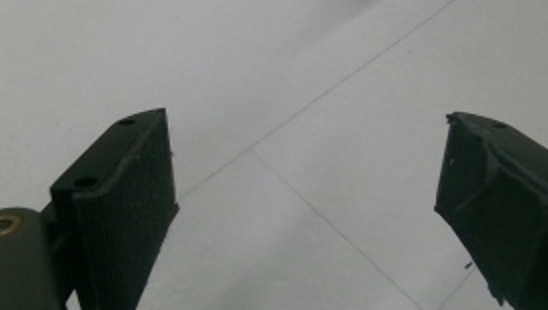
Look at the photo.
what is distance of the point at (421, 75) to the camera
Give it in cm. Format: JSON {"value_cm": 20.1}
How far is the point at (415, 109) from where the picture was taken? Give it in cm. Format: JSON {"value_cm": 18.9}
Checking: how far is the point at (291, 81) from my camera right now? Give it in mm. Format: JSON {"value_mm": 199}
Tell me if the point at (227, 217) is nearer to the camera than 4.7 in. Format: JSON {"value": false}
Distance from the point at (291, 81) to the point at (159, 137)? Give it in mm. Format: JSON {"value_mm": 105}
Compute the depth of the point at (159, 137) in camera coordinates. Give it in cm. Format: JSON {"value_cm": 10.5}
